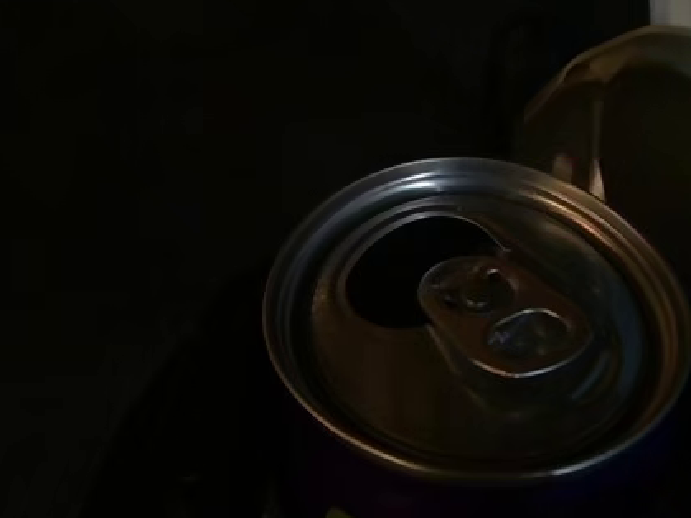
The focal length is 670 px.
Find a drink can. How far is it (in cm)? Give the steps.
Location: (479, 332)
Edge pixels: (284, 383), (683, 383)
Apparent size = 683 - 284 = 399 px
Actual size ≈ 4.3 cm
Depth = focal length · actual size / apparent size = 670 · 4.3 / 399 = 7.2 cm
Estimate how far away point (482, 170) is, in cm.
9.4
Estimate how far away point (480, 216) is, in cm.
8.9
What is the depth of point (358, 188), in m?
0.093
